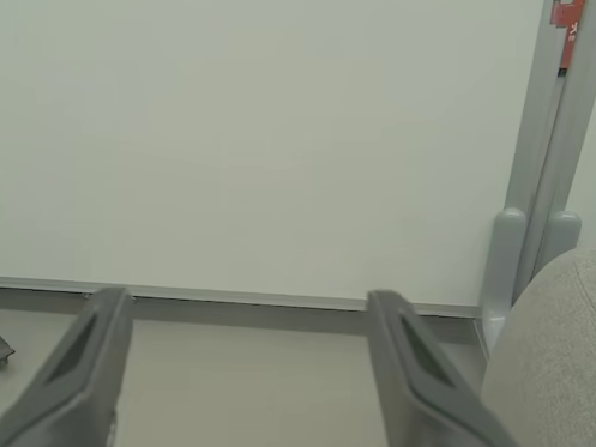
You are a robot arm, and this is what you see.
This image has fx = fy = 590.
Which one is closer to the lens, pixel column 118, row 144 or pixel column 104, row 408, in this image?

pixel column 104, row 408

What distance separates pixel column 583, row 348 from the camera?

0.421 m

Depth reading at pixel column 133, row 74?

0.772 m

whether pixel column 254, row 349 is farther from the viewer than pixel column 479, row 6

yes

Now find how far pixel column 118, row 144 is from pixel column 583, row 348.

0.627 m

